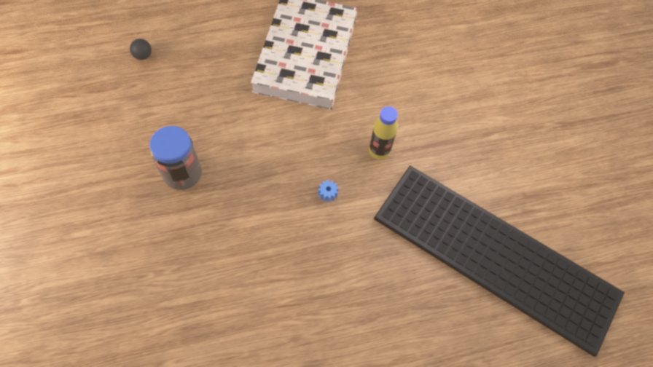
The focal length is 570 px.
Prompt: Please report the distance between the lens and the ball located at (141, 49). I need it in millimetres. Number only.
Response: 1137

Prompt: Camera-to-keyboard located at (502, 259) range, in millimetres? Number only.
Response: 999

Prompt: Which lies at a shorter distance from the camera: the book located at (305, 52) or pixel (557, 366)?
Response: pixel (557, 366)

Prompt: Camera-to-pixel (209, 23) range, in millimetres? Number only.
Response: 1220

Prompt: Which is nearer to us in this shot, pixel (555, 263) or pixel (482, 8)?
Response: pixel (555, 263)

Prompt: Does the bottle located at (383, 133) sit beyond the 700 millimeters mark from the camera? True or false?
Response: true

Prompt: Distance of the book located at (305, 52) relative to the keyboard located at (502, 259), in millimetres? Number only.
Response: 557

